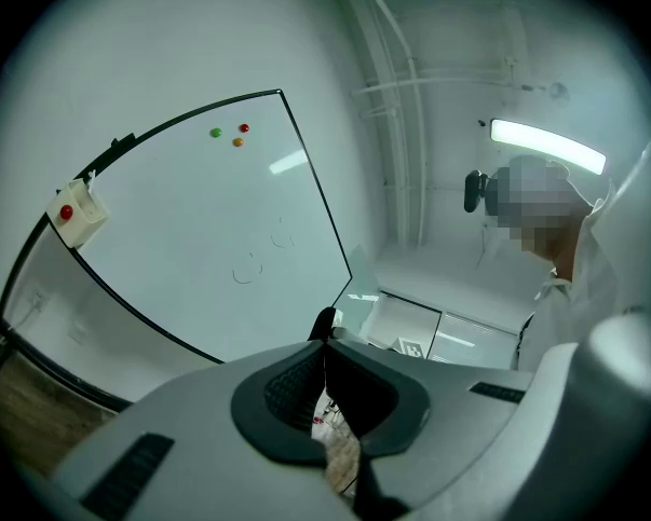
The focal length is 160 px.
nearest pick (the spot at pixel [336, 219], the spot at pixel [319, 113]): The spot at pixel [319, 113].
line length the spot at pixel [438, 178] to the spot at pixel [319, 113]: 185 centimetres.
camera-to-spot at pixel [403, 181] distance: 200 centimetres.
